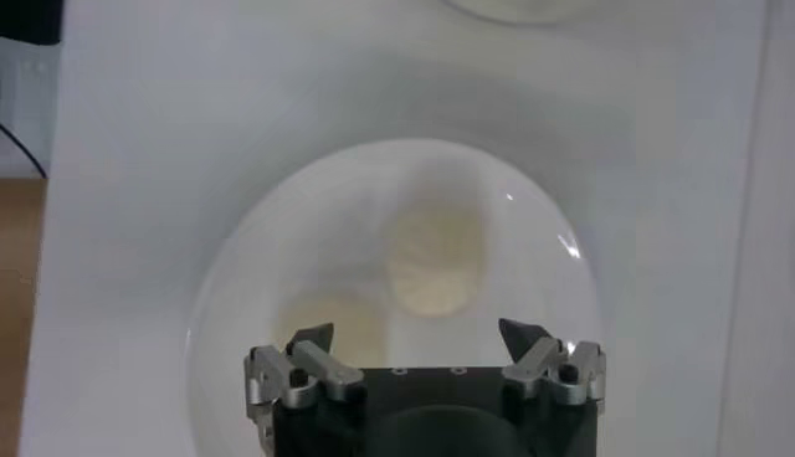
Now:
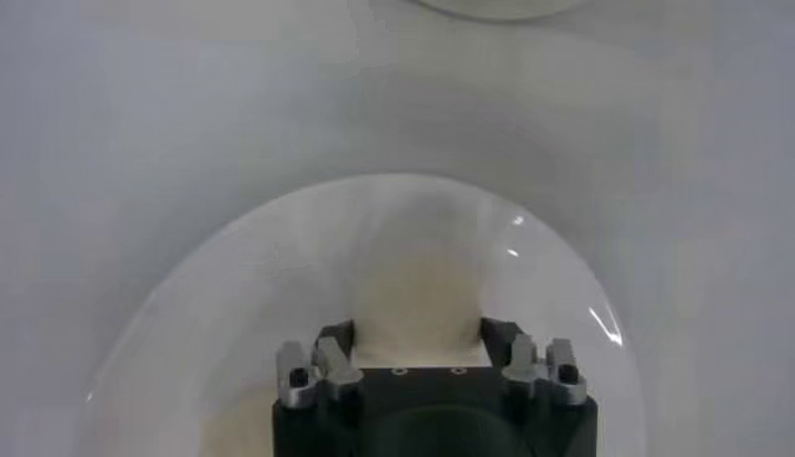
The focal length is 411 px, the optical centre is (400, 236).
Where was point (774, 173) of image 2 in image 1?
[721, 160]
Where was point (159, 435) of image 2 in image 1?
[242, 322]
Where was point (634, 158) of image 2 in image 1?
[610, 140]
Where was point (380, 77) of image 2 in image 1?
[416, 61]
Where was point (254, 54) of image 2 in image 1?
[320, 36]
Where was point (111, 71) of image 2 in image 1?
[212, 43]
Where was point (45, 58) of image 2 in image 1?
[165, 31]
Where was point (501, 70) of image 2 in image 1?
[510, 61]
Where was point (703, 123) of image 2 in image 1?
[668, 116]
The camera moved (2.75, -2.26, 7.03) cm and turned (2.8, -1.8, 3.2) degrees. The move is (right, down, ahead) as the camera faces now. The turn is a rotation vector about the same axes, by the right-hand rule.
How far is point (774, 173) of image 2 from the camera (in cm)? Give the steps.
In image 1: (721, 160)
Lens distortion: small
Without the rotation = (721, 160) rotated by (-2.8, 1.8, -3.2) degrees = (735, 161)
Parallax in x = 735 - 774 = -39 px
Pixels from centre = 735 - 400 = 335 px
Depth = (focal length * move right - pixels from centre * move ahead) / parallax = (411 * 2.75 - 335 * 7.03) / (-39) = (1130.25 - 2355.05) / (-39) = -1224.8 / (-39) = 31.4 cm
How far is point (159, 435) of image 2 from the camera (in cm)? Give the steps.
In image 1: (242, 322)
Lens distortion: small
Without the rotation = (242, 322) rotated by (-2.8, 1.8, -3.2) degrees = (260, 350)
Parallax in x = 260 - 159 = 101 px
Pixels from centre = 260 - 400 = -140 px
Depth = (focal length * move right - pixels from centre * move ahead) / parallax = (411 * 2.75 - (-140) * 7.03) / 101 = (1130.25 - (-984.2)) / 101 = 2114.45 / 101 = 20.9 cm
